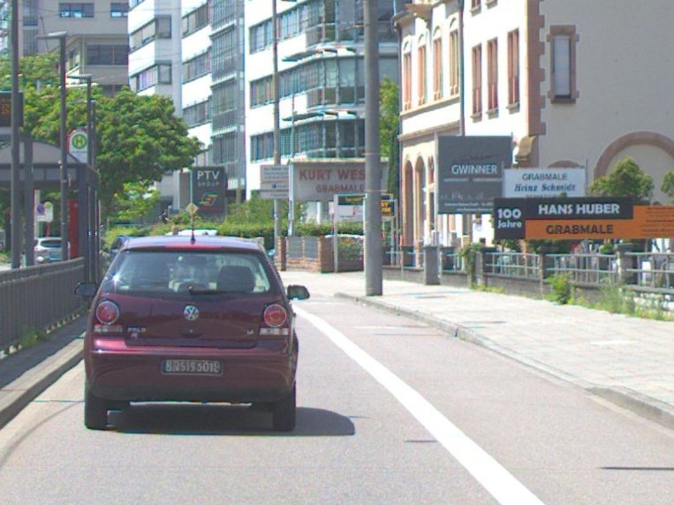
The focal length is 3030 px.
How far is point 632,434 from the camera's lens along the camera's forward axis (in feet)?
79.2

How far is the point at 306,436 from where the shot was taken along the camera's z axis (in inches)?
878

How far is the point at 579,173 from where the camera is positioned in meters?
75.1

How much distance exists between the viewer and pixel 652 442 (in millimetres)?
23089

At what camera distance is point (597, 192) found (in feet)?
246

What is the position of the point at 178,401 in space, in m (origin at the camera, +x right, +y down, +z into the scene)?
(-1.14, 1.07, 21.88)

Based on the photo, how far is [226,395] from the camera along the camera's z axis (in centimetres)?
2195

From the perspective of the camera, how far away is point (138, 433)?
76.8 ft

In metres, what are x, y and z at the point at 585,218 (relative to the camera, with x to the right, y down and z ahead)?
(5.96, -0.81, 72.58)

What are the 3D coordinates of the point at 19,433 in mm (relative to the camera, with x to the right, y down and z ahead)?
(-2330, 1316, 22227)

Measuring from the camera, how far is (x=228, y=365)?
862 inches

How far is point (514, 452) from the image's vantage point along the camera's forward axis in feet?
72.1
